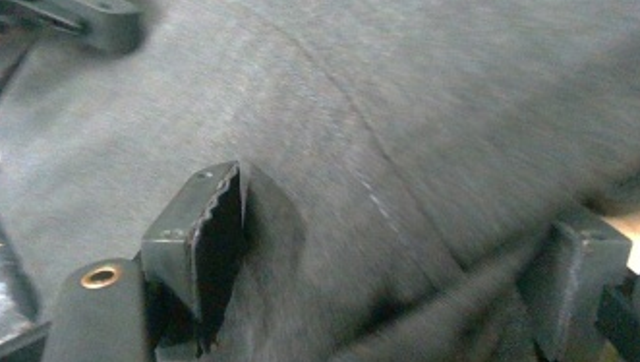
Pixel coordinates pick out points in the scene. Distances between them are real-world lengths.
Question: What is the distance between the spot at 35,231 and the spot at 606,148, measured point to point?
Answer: 21.2 centimetres

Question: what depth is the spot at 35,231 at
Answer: 18.7 centimetres

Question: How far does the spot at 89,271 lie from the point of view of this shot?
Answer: 6.8 centimetres

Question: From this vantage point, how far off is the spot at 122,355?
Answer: 5.2 centimetres

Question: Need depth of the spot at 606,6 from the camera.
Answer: 8.2 centimetres

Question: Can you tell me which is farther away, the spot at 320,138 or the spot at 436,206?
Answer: the spot at 320,138

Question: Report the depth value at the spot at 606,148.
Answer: 7.8 centimetres

